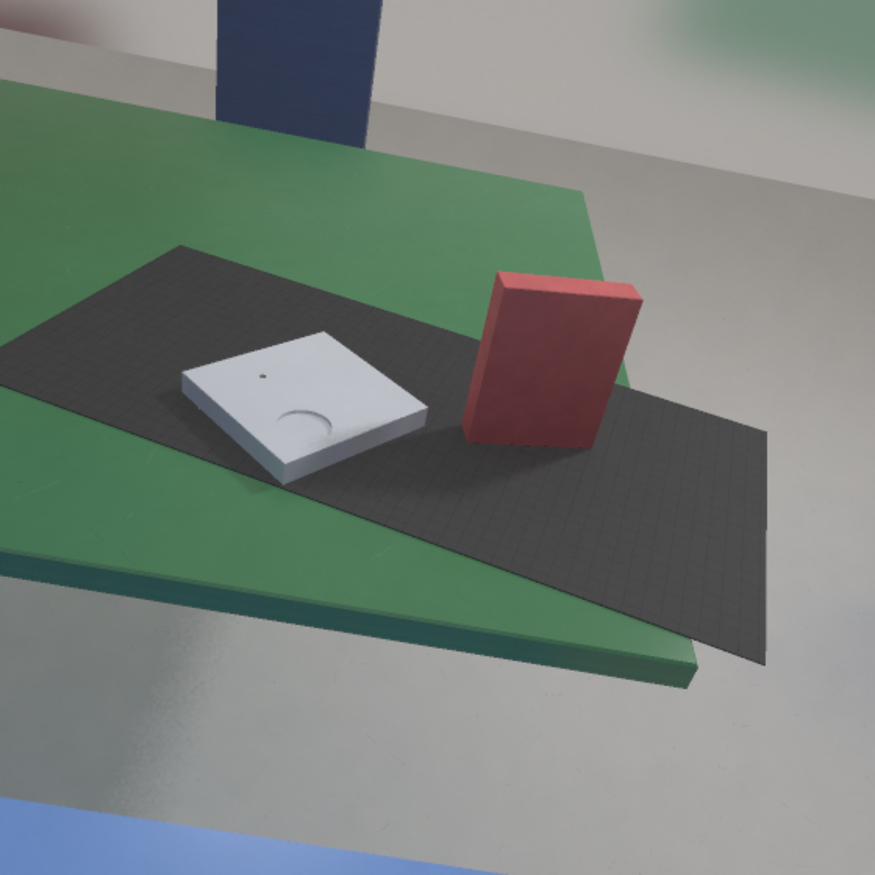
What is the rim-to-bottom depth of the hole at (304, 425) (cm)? 0.4
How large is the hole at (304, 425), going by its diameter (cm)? 4.7
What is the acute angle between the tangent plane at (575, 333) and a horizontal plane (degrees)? 90
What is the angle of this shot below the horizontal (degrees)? 35
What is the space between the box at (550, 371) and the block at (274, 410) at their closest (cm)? 3.6
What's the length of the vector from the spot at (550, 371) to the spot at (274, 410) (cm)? 24.1
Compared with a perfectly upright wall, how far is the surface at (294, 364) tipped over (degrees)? 90
